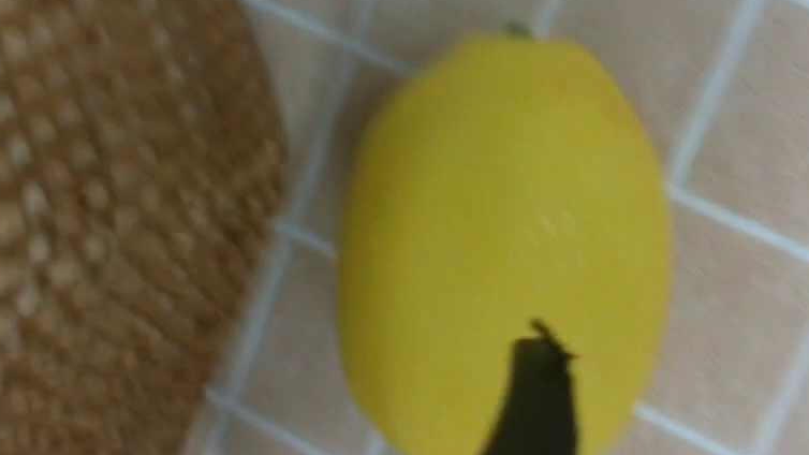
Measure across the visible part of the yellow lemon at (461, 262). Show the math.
Physical span ≈ 6.2 cm
Endpoints: (338, 262), (671, 262)
Span in pixels = 671 - 338 = 333 px
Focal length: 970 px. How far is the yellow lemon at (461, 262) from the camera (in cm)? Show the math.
Depth = focal length × physical span / span in pixels = 970 × 6.2 / 333 = 18.1 cm
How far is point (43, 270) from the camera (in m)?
0.142
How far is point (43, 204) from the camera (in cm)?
14.1
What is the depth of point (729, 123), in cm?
20.4
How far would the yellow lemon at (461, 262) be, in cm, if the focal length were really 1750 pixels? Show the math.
Depth = focal length × physical span / span in pixels = 1750 × 6.2 / 333 = 32.6 cm
